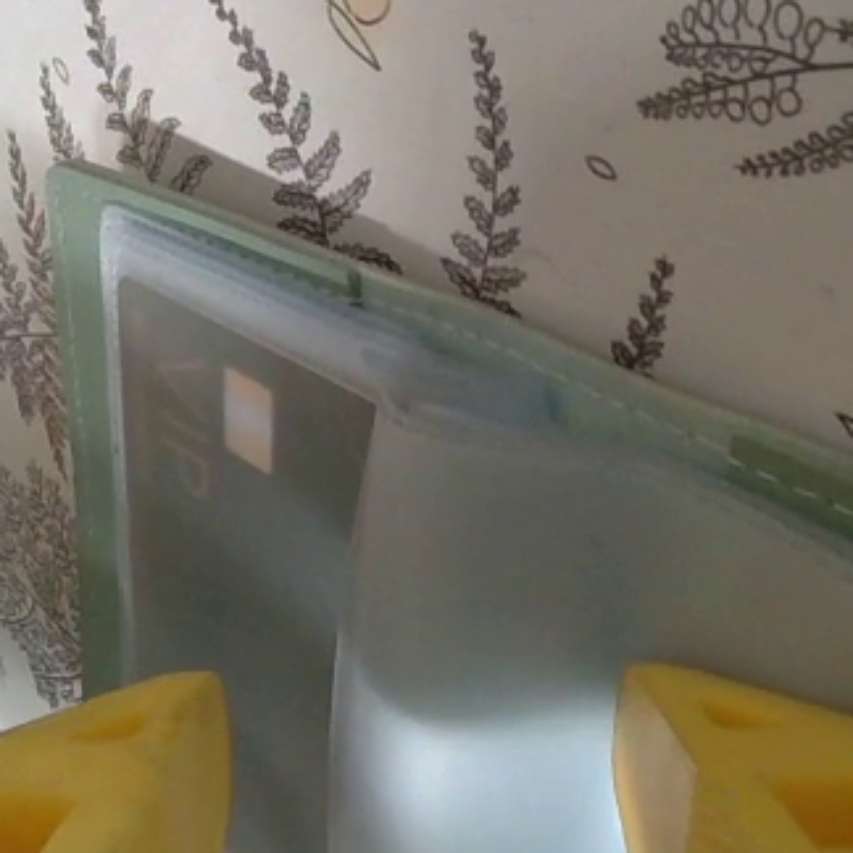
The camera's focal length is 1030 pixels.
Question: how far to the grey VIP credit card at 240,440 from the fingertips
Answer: 4.1 centimetres.

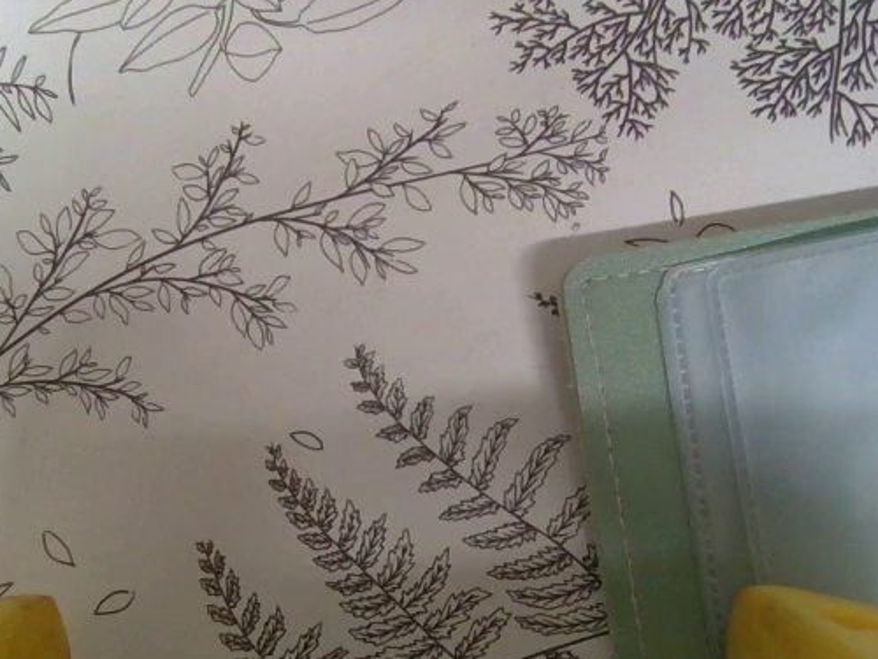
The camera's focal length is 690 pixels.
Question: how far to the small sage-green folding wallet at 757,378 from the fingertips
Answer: 6.3 centimetres.

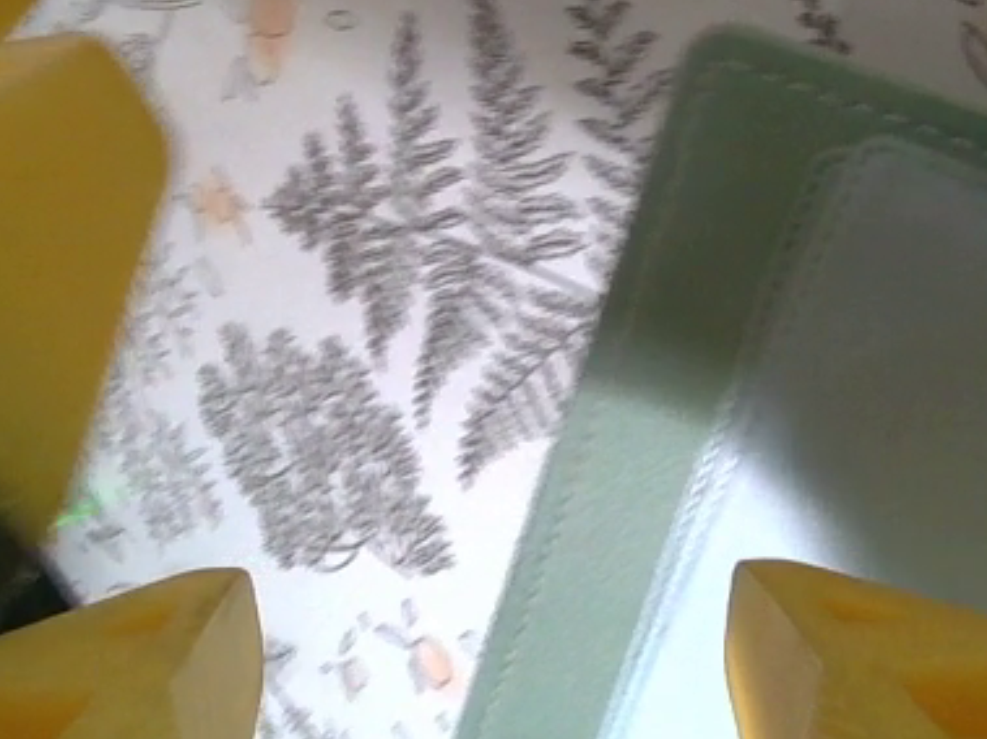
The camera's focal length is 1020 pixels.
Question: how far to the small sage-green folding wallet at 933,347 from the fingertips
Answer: 4.8 centimetres.

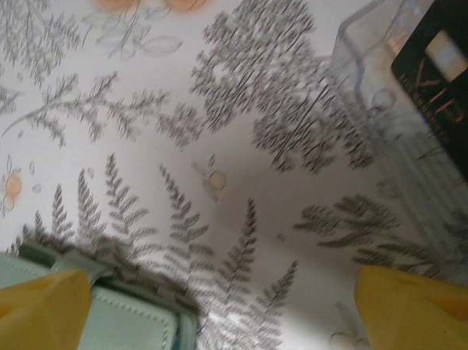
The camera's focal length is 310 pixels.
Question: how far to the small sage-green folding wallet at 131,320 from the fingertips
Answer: 5.0 centimetres.

